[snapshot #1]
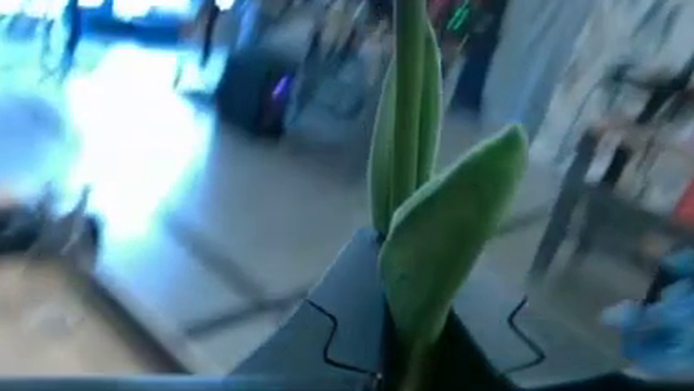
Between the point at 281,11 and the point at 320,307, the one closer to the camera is the point at 320,307.
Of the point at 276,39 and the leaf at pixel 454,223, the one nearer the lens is the leaf at pixel 454,223.
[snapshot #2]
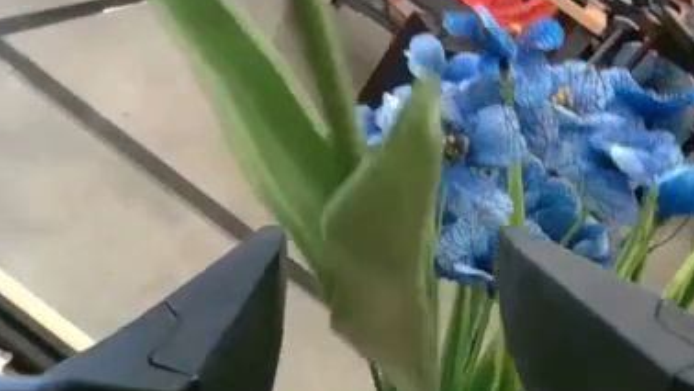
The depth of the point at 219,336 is 0.2 ft.
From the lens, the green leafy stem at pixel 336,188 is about 0.4 ft away.
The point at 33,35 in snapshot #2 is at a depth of 6.1 ft.
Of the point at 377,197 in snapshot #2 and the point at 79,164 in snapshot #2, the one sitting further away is the point at 79,164 in snapshot #2.
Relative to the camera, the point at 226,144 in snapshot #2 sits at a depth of 6.5 ft.
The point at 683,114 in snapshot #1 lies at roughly 8.9 ft from the camera.
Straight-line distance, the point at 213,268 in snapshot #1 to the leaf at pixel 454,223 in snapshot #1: 7.6 ft.
